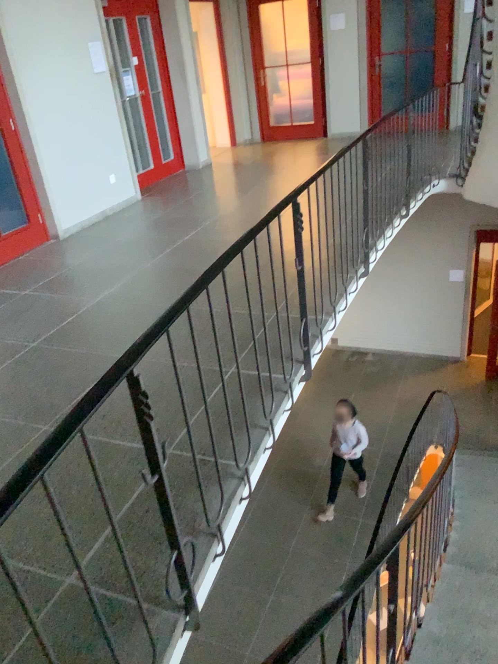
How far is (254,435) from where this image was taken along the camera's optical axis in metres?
2.47

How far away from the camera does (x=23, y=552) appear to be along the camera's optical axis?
76.3 inches

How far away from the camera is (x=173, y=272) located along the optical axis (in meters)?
4.25

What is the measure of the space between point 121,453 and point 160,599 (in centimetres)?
77

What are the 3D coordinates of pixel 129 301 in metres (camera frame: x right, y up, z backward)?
(-0.84, 0.17, -3.90)

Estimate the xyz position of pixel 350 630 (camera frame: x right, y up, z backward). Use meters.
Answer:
(0.31, -0.92, -1.66)

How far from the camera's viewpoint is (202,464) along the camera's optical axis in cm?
227

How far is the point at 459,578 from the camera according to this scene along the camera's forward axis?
3461mm

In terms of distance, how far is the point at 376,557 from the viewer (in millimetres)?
1834

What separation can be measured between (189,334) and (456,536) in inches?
130

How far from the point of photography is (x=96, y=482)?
2.21 m

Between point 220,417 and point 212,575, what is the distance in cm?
73

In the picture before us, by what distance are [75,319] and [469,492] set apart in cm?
372

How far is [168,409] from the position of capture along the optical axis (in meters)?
2.52

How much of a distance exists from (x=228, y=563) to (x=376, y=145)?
9.92ft

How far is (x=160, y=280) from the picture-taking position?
13.6 feet

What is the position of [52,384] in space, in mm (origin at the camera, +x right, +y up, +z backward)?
(-1073, -324, -3016)

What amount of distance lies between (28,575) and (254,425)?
109 centimetres
